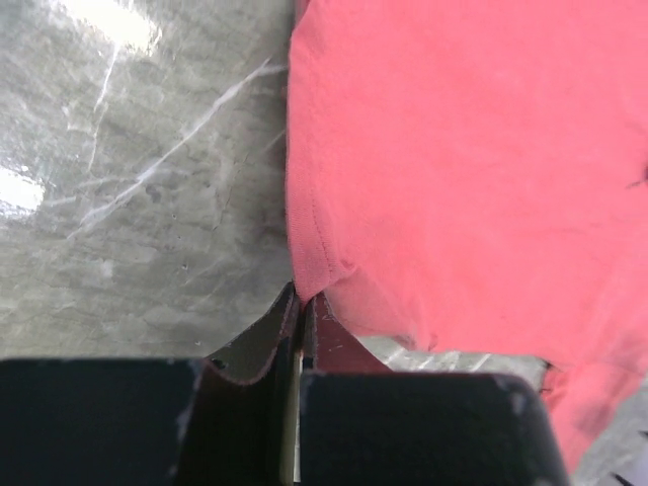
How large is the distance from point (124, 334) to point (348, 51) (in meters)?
0.179

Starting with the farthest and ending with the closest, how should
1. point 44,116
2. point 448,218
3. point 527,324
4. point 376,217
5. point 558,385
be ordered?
point 558,385 → point 527,324 → point 448,218 → point 376,217 → point 44,116

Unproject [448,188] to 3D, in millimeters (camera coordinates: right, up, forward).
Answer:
(80, 36, 252)

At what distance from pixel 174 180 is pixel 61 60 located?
61 millimetres

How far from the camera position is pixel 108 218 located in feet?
0.573

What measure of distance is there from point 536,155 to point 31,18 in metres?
0.296

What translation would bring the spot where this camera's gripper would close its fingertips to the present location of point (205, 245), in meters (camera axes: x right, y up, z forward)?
(-0.053, 0.018, 0.049)

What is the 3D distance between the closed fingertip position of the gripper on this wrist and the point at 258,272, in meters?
0.073

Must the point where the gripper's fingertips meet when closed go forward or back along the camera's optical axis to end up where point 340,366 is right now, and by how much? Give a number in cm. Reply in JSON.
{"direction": "back", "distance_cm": 11.5}

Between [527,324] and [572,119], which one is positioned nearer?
[572,119]

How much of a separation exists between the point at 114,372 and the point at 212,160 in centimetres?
16.6

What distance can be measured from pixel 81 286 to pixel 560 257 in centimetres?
34.9

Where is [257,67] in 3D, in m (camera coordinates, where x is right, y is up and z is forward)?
(-0.030, 0.083, 0.183)

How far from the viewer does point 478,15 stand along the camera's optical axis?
22.7 cm

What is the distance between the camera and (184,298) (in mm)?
201

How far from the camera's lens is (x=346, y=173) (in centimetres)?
21.7

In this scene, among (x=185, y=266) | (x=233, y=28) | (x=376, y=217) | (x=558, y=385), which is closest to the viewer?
(x=233, y=28)

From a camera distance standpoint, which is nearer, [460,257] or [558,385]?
[460,257]

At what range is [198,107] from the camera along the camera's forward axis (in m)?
0.178

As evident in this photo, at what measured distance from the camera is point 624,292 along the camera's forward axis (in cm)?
40.3

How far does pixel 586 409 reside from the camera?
45.3cm

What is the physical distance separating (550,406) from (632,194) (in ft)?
0.730

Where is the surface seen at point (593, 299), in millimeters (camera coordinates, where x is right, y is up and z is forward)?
(263, -52, 381)

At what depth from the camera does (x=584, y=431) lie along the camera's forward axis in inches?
18.49

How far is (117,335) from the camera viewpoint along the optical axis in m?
0.192

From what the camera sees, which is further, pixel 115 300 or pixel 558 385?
pixel 558 385

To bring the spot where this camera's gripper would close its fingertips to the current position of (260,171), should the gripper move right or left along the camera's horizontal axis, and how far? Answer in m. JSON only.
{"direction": "left", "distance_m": 0.025}
